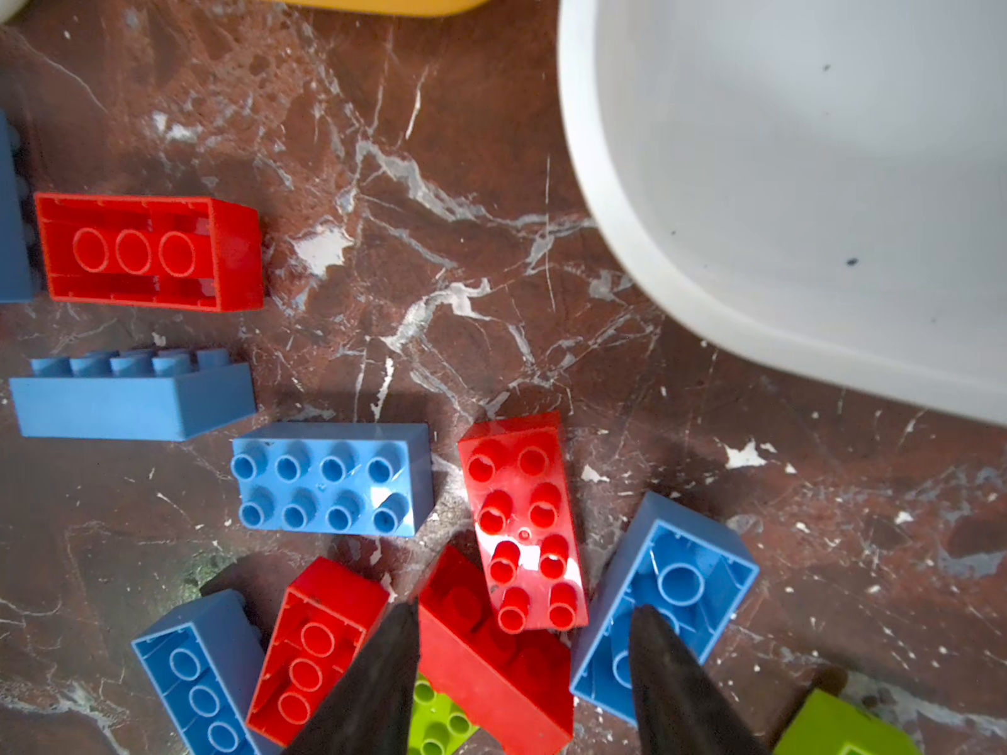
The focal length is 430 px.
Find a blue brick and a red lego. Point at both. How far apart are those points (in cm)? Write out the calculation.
Blue brick: pixel (682, 567), depth ≈ 13.3 cm
Red lego: pixel (170, 253), depth ≈ 13.6 cm
Offset in the image plane ≈ 18.7 cm
Depth offset = 13.6 − 13.3 = 0.3 cm
Straight-line distance = √(offset in the image plane² + depth offset²) = √(18.7² + 0.3²) = 18.7 cm
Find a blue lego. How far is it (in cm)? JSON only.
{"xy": [145, 394], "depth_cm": 13.4}
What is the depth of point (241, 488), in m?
0.150
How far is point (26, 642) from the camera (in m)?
0.209
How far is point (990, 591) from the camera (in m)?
0.135
